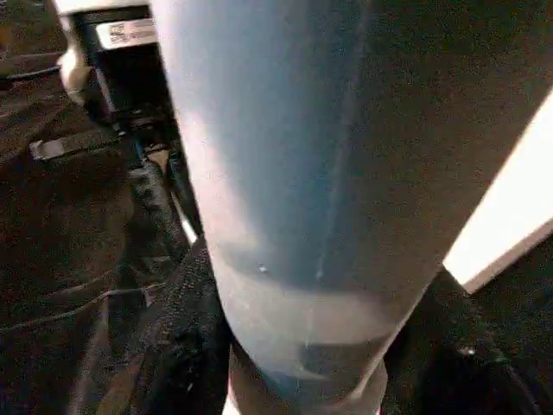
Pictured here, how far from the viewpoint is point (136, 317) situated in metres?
0.203

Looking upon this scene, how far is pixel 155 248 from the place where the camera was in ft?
0.784

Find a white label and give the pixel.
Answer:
[126,33]
